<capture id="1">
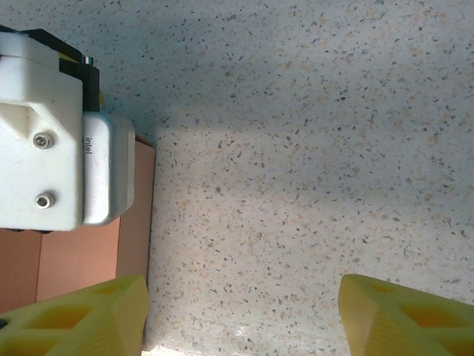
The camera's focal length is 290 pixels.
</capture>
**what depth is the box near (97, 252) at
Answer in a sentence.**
The camera is separated from the box near (97, 252) by 0.218 m.

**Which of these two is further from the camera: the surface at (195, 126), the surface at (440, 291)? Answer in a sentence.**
Between the surface at (195, 126) and the surface at (440, 291), the object deeper in the scene is the surface at (195, 126).

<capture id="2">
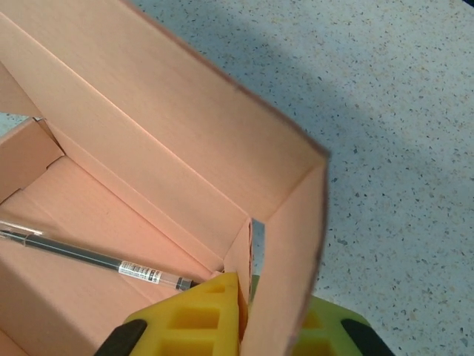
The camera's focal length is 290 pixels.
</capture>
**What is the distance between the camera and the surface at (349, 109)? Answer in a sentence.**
The distance from the camera to the surface at (349, 109) is 0.244 m.

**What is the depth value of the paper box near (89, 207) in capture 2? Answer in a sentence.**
The paper box near (89, 207) in capture 2 lies at roughly 0.201 m from the camera.

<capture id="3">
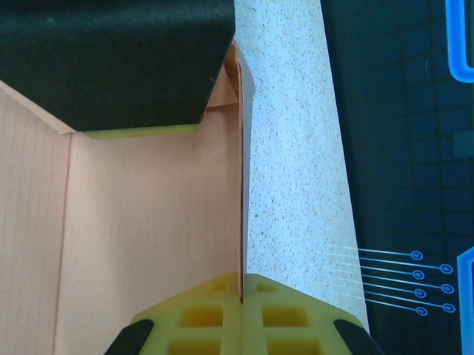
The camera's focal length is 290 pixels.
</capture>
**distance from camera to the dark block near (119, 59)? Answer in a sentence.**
The distance from the camera to the dark block near (119, 59) is 0.060 m.

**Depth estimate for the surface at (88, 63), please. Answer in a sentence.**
By my estimate, the surface at (88, 63) is 0.061 m from the camera.

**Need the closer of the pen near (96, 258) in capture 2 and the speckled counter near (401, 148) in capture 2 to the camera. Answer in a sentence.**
Checking the pen near (96, 258) in capture 2 against the speckled counter near (401, 148) in capture 2, the one with less depth is the pen.

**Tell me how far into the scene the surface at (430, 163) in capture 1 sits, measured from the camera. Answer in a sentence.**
Looking through the camera, the surface at (430, 163) in capture 1 is about 0.172 m away.

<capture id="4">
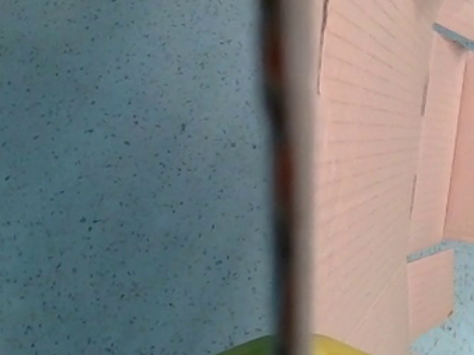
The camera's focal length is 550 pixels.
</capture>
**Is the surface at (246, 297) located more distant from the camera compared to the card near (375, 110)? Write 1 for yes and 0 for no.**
1

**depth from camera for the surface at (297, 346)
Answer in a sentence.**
In this image, the depth of the surface at (297, 346) is roughly 0.083 m.

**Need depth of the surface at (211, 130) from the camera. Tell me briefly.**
The surface at (211, 130) is at a depth of 0.458 m.

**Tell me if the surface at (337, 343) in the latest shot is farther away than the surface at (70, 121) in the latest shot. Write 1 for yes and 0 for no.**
0

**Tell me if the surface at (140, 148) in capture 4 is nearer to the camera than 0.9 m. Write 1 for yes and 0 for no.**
1

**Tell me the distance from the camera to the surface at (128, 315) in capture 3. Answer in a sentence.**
The distance between the lens and the surface at (128, 315) in capture 3 is 0.150 m.

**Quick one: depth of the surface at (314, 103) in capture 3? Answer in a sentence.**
Relative to the camera, the surface at (314, 103) in capture 3 sits at a depth of 0.383 m.

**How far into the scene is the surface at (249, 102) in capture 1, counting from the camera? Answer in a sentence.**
The surface at (249, 102) in capture 1 is at a depth of 0.205 m.

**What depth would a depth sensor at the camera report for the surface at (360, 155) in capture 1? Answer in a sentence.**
Seen from the camera, the surface at (360, 155) in capture 1 lies at a depth of 0.182 m.

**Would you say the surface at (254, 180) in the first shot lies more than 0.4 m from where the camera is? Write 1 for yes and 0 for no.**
0

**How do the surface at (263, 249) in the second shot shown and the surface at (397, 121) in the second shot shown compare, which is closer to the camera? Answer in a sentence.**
Of the two, the surface at (263, 249) in the second shot shown and the surface at (397, 121) in the second shot shown, the one nearest the camera is the surface at (263, 249) in the second shot shown.

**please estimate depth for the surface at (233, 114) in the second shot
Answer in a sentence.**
The depth at the surface at (233, 114) in the second shot is 0.065 m.

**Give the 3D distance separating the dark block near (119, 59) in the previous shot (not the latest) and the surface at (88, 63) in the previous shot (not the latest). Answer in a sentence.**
The vector from the dark block near (119, 59) in the previous shot (not the latest) to the surface at (88, 63) in the previous shot (not the latest) has a length of 0.007 m.

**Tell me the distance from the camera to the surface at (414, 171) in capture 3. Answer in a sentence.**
The depth of the surface at (414, 171) in capture 3 is 0.432 m.

